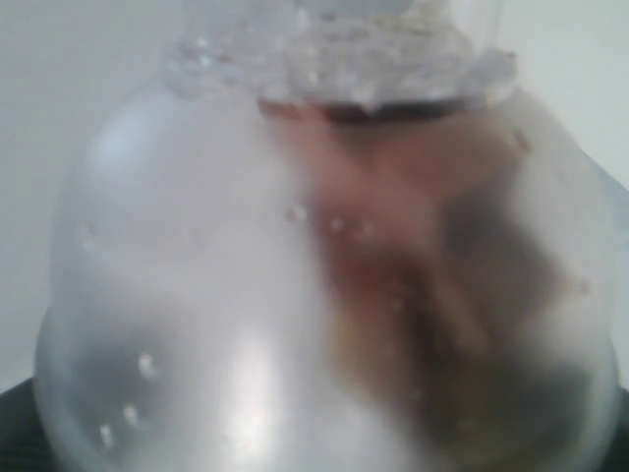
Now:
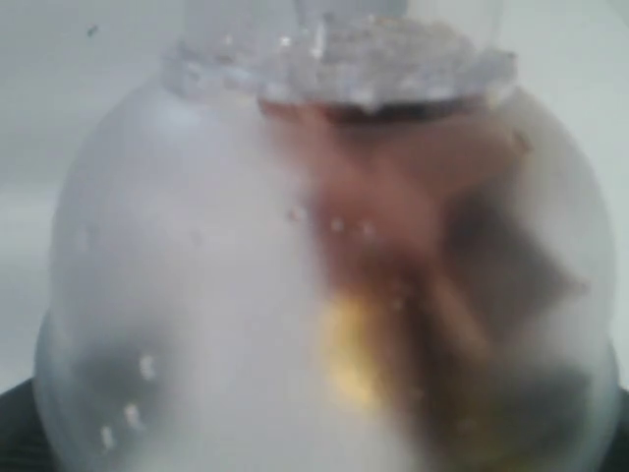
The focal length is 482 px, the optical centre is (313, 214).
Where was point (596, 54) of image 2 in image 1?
out of view
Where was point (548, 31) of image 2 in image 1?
out of view
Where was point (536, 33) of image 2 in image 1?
out of view
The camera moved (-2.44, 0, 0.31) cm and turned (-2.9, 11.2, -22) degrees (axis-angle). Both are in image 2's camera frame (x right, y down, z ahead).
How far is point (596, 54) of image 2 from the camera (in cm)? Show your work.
Match in image 1: out of view, so can't triangulate
Estimated depth ~ 32.2 cm
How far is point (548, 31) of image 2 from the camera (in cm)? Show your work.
Match in image 1: out of view, so can't triangulate
Estimated depth ~ 35.1 cm
